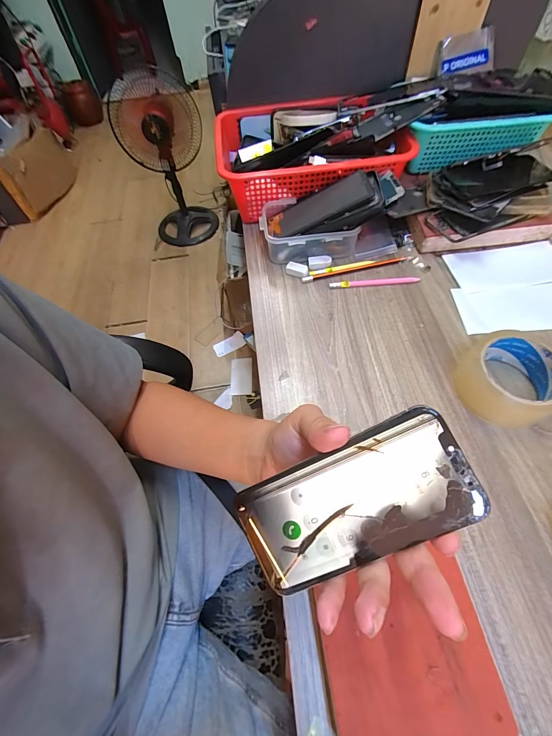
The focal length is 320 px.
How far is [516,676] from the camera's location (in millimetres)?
245

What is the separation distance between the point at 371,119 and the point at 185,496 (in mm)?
636

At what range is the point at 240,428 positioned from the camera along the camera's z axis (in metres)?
0.328

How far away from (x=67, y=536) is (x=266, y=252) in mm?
432

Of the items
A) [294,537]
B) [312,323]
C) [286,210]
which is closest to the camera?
[294,537]

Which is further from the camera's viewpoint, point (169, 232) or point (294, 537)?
point (169, 232)

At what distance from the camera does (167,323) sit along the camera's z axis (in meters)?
1.421

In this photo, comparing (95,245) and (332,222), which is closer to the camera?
(332,222)

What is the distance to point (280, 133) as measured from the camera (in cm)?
56.0

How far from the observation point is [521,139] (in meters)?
0.479

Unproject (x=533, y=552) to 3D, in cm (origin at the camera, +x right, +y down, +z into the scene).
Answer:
(23.1, 16.5, 28.6)

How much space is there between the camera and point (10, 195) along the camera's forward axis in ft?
5.655

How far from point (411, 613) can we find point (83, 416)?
31.0 cm

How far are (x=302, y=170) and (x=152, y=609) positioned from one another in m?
0.593

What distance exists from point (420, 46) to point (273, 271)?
1.416 feet

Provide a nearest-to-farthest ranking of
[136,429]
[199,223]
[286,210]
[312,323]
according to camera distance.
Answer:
[136,429], [312,323], [286,210], [199,223]

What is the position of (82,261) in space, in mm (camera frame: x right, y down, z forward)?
(-1030, -566, 1695)

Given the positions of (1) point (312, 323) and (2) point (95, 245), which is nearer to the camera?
(1) point (312, 323)

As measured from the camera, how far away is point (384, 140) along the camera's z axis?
0.484 meters

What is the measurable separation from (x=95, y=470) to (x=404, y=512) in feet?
0.932

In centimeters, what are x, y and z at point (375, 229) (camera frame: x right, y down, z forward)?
(15.9, -22.1, 50.8)

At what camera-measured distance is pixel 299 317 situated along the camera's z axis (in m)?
0.437

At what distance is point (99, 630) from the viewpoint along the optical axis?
11.94 inches
